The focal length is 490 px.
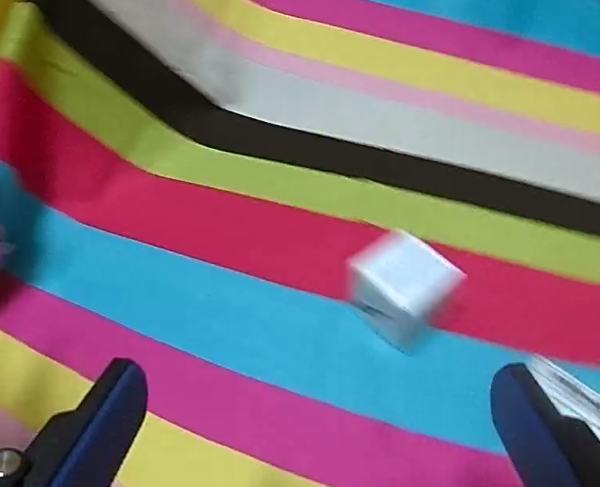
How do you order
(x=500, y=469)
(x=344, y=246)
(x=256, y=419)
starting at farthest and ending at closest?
(x=344, y=246)
(x=256, y=419)
(x=500, y=469)

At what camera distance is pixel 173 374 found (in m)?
0.258

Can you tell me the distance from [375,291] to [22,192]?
0.870ft

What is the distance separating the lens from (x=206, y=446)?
230mm

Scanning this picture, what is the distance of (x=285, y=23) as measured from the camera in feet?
1.435

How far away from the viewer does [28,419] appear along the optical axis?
0.783 feet

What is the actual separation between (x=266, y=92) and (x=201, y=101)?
0.058 m

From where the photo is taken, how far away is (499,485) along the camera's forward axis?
202mm

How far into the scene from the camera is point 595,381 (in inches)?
9.11

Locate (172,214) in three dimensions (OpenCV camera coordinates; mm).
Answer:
(-91, -21, 341)

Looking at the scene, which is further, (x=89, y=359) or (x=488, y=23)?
(x=488, y=23)

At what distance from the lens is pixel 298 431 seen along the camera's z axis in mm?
232

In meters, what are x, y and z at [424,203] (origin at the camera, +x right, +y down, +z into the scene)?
(0.087, -0.028, 0.334)

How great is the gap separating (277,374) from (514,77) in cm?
33.2

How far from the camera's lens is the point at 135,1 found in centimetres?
35.6

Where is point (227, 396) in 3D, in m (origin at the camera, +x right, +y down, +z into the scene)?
(-0.038, 0.081, 0.248)

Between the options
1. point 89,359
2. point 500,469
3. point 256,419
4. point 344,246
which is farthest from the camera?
point 344,246

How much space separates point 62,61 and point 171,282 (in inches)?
7.54

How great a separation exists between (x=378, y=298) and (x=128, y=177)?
8.92 inches

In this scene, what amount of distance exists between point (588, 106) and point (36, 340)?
0.474 metres

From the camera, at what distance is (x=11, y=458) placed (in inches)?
2.90

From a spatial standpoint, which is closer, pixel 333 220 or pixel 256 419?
pixel 256 419
